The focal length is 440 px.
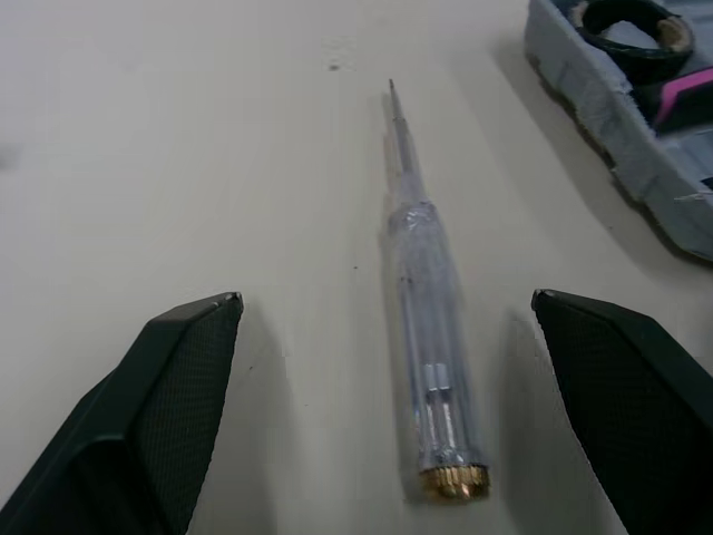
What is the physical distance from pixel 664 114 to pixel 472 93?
63 mm

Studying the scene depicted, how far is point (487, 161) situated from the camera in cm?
14.5

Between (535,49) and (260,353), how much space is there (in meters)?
0.16

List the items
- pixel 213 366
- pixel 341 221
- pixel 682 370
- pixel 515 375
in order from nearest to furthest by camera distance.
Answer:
pixel 682 370 → pixel 213 366 → pixel 515 375 → pixel 341 221

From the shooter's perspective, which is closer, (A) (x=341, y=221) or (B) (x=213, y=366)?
(B) (x=213, y=366)

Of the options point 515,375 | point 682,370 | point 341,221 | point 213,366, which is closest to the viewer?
point 682,370

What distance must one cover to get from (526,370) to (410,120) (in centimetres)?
9.4

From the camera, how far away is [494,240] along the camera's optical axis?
12.6 cm

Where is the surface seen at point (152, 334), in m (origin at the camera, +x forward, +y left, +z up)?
(0.071, 0.033, -0.011)

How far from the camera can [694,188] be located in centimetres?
11.3

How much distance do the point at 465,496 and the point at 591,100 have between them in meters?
0.13

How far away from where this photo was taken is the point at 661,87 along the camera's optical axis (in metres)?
0.13

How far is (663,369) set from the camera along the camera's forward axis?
62 mm

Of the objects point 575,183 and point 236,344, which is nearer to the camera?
point 236,344

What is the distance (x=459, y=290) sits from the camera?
0.12 metres

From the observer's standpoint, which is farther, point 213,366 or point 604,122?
point 604,122

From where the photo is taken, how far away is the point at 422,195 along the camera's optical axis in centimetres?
13.2

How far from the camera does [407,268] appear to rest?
115mm

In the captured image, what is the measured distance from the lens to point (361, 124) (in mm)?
155

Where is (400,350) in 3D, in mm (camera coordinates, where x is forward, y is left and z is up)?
(111, -12, -20)

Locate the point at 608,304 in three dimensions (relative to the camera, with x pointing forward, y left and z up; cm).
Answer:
(8.2, -4.8, -0.7)

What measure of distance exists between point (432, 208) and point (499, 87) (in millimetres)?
76

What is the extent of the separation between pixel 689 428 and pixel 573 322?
3.0 cm
